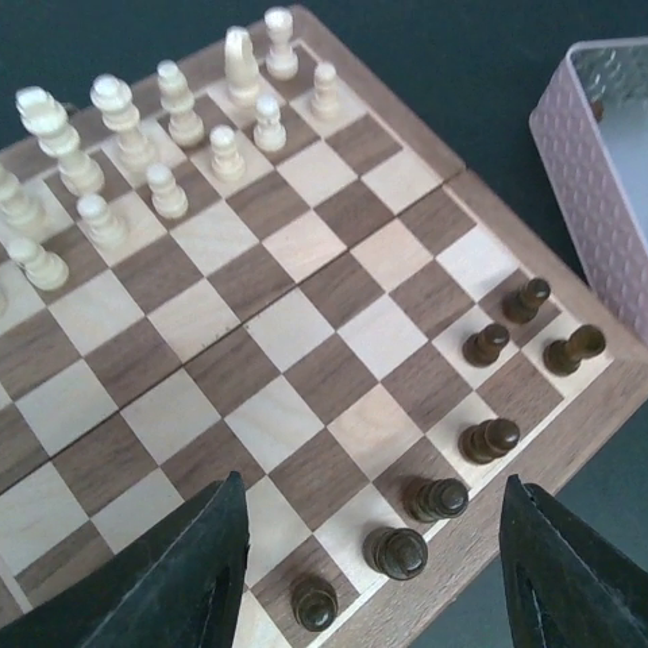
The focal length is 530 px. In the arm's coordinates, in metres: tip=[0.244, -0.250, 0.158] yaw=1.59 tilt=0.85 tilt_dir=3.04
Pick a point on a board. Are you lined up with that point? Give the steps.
Board: at (270, 336)
Spot straight below the gripper: (336, 530)
Error right in the picture ≈ -0.031 m
Error up in the picture ≈ 0.079 m
Picture right, in the arm's axes = (cos(yaw), sin(yaw)) = (cos(1.59), sin(1.59)) = (-0.019, 1.000)
Picture up, in the arm's axes = (-sin(yaw), cos(yaw)) = (-1.000, -0.019)
Move = error right · picture right + error up · picture up = -0.031 · (-0.019, 1.000) + 0.079 · (-1.000, -0.019) = (-0.078, -0.033) m
Target = tip + move = (0.244, -0.250) + (-0.078, -0.033) = (0.166, -0.283) m
Distance to move = √((-0.078)² + (-0.033)²) = 0.085 m
Lined up (within 0.02 m)? 0.085 ≥ 0.02, so no
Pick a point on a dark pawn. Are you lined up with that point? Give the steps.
Dark pawn: at (486, 442)
Spot straight below the gripper: (336, 530)
Error right in the picture ≈ 0.054 m
Error up in the picture ≈ 0.031 m
Picture right, in the arm's axes = (cos(yaw), sin(yaw)) = (cos(1.59), sin(1.59)) = (-0.019, 1.000)
Picture up, in the arm's axes = (-sin(yaw), cos(yaw)) = (-1.000, -0.019)
Move = error right · picture right + error up · picture up = 0.054 · (-0.019, 1.000) + 0.031 · (-1.000, -0.019) = (-0.032, 0.053) m
Target = tip + move = (0.244, -0.250) + (-0.032, 0.053) = (0.212, -0.197) m
Distance to move = √((-0.032)² + 0.053²) = 0.062 m
Lined up (within 0.02 m)? 0.062 ≥ 0.02, so no
